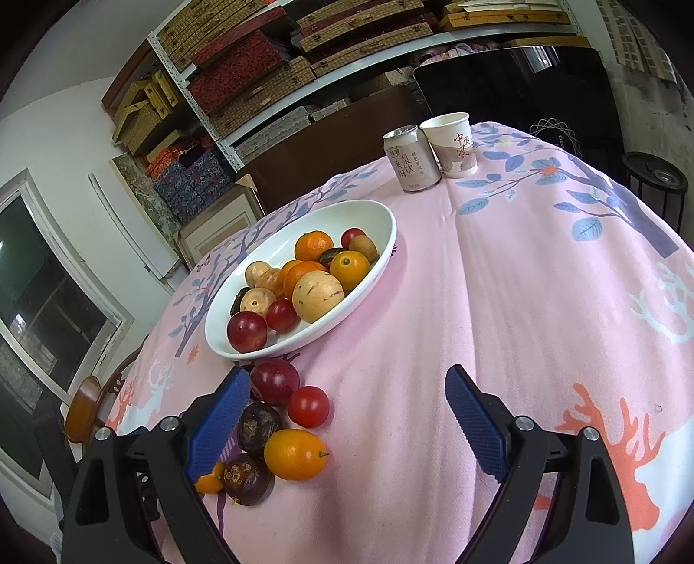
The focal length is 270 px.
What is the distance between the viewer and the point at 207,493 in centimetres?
14.8

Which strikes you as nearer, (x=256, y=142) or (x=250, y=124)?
(x=250, y=124)

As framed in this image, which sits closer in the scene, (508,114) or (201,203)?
(508,114)

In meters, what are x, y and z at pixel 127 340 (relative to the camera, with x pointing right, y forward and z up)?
(-1.132, 1.006, -0.227)

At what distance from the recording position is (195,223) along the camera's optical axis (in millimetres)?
1289

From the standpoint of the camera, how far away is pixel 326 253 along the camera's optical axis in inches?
10.97

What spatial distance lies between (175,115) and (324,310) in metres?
1.62

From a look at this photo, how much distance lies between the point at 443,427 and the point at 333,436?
0.07m

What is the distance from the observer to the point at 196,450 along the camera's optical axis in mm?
61

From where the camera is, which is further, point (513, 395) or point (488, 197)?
point (488, 197)

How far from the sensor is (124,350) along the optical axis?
0.97m

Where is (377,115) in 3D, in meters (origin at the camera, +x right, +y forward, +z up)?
(0.116, 0.905, 0.736)

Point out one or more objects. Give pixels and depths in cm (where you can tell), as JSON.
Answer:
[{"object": "red plum", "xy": [274, 381], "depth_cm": 18.5}, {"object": "small tomato", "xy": [308, 406], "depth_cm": 16.6}, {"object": "drink can", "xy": [411, 159], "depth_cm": 32.3}, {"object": "white oval bowl", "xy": [382, 230]}, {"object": "paper cup", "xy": [451, 145], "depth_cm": 29.2}]

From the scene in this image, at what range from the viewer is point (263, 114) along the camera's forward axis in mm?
947

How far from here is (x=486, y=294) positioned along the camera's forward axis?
0.18 meters

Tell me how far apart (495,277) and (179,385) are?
39.2 cm

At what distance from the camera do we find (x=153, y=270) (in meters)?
1.23

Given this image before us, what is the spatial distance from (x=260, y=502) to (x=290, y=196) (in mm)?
1209
